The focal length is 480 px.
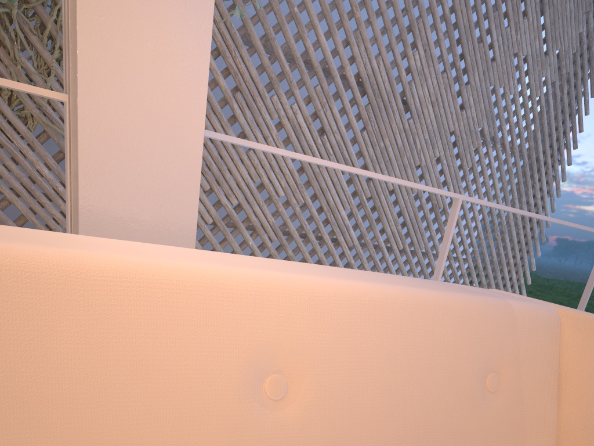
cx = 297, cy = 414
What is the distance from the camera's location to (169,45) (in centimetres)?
56

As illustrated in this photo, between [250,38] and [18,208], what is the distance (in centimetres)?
122

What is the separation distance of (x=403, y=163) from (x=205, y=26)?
2.53 m

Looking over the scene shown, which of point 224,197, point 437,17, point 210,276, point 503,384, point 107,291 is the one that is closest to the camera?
point 107,291

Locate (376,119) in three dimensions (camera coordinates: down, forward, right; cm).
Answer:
(-158, 256, 42)

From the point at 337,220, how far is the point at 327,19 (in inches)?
34.6

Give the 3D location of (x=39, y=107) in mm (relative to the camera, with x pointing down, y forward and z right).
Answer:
(-1116, 1734, -935)

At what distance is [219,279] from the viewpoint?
33 cm

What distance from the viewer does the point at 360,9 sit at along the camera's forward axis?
2321mm

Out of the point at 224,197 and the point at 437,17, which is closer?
the point at 224,197

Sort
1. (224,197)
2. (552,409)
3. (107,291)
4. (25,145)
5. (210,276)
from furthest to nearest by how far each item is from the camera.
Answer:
(224,197)
(25,145)
(552,409)
(210,276)
(107,291)

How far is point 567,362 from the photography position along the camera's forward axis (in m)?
0.52

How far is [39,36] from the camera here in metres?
1.68

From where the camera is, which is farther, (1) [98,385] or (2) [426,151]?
(2) [426,151]

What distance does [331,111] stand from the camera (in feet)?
7.88

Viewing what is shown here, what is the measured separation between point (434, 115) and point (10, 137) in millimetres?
2215

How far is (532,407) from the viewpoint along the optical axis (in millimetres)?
505

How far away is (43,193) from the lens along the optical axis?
1945mm

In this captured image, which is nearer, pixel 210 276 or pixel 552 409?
pixel 210 276

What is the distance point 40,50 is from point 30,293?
2.01 meters

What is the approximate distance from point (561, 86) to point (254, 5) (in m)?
2.57

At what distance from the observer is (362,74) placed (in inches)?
94.6

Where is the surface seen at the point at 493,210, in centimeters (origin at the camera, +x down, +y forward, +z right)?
(-144, 337, 139)
